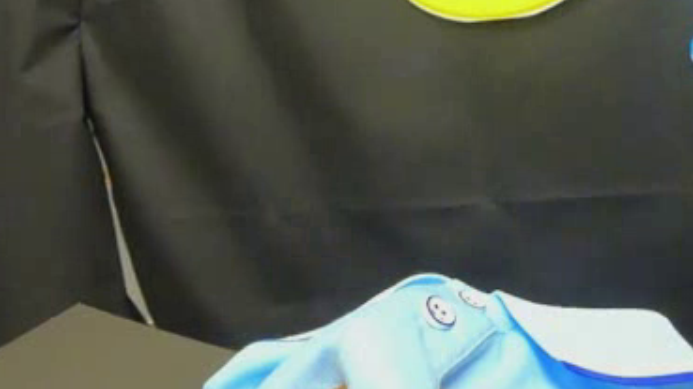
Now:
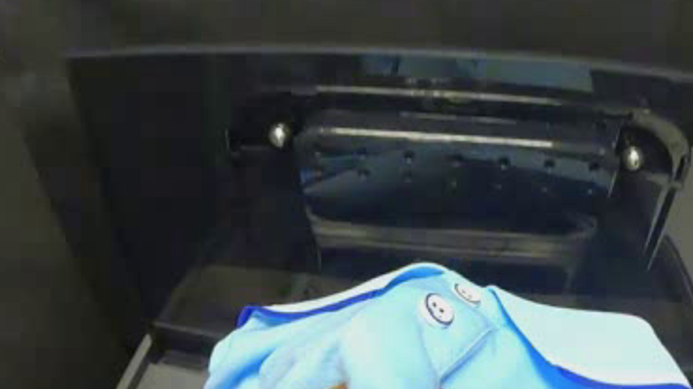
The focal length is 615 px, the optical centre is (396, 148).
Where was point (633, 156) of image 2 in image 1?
out of view
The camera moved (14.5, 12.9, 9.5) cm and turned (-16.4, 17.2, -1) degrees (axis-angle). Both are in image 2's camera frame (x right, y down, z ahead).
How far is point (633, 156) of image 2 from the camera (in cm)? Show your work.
In image 1: out of view, so can't triangulate
Depth by eye ≈ 24.6 cm
